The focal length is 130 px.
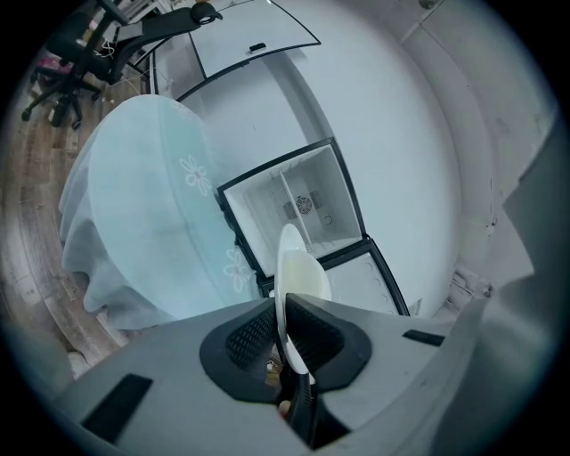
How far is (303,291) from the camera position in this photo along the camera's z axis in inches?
5.31

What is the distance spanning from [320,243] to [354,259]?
0.605ft

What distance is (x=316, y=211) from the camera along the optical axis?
0.658m

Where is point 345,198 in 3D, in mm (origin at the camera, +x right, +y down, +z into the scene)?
(225, -114, 473)

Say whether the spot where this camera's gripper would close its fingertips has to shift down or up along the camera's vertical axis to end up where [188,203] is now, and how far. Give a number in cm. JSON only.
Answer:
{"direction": "up", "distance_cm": 12.0}

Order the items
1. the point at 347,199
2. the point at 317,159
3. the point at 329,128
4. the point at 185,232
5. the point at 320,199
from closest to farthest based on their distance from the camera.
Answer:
1. the point at 185,232
2. the point at 347,199
3. the point at 317,159
4. the point at 320,199
5. the point at 329,128

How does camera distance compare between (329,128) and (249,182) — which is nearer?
(249,182)

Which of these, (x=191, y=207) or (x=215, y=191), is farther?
(x=215, y=191)

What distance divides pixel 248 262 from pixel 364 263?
416 mm

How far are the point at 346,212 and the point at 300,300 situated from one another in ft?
1.630

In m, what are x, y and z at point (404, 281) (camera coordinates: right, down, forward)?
(1.331, 0.594, 1.144)

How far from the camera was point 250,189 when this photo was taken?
1.919 ft

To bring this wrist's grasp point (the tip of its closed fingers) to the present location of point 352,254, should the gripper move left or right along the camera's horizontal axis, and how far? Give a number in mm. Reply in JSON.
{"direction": "right", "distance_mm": 223}

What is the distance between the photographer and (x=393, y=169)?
2.847 ft

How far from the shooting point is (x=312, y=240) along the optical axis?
25.03 inches

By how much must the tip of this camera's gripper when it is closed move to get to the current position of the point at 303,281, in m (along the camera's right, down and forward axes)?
(0.012, 0.004, 0.028)

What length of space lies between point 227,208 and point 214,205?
0.159ft

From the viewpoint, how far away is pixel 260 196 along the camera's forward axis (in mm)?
641

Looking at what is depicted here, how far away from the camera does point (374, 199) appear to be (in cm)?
92.4

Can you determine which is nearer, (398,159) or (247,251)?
(247,251)

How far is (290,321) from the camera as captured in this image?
9.7 centimetres

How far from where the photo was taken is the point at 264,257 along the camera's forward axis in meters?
0.554

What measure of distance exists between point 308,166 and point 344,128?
559 millimetres

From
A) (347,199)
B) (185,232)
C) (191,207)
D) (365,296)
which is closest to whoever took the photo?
(185,232)

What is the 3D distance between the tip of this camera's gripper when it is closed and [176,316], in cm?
22.0

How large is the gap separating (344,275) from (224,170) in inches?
28.19

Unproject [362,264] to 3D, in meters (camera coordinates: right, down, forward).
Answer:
(0.262, 0.123, 0.408)
